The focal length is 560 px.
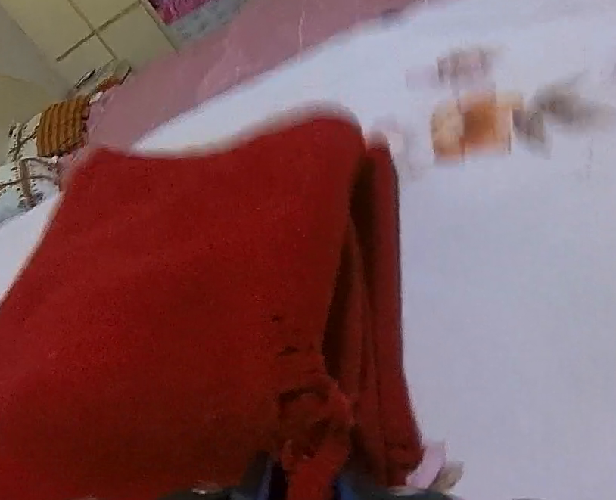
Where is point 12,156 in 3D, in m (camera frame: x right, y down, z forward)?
(-1.088, -0.383, 1.885)

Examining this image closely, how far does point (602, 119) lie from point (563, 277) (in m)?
0.100

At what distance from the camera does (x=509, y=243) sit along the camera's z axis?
215 mm

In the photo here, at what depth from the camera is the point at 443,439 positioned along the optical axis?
0.171 meters

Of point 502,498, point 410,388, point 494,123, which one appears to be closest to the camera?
point 502,498

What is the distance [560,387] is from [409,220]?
0.369 feet

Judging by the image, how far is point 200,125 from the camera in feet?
1.553

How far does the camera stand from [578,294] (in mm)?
182

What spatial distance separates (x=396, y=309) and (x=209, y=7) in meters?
2.554

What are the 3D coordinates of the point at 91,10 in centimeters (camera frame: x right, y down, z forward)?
(-100.9, -116.6, 238.4)

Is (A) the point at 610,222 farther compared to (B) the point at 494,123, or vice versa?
(B) the point at 494,123

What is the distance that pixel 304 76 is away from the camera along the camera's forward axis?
0.440m

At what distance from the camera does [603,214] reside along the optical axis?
0.658ft

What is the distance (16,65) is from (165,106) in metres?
1.222

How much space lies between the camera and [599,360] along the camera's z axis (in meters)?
0.161

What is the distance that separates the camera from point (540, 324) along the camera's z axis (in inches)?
7.16

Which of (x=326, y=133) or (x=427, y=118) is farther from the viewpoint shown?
(x=427, y=118)

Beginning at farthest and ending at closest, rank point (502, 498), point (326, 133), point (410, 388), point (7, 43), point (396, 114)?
point (7, 43), point (396, 114), point (326, 133), point (410, 388), point (502, 498)

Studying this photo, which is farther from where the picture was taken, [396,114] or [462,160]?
[396,114]

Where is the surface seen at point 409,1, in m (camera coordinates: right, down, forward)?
(0.210, -0.536, 1.115)

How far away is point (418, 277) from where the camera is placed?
226mm

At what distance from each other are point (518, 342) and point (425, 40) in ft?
0.908

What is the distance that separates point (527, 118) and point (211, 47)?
1.753 m
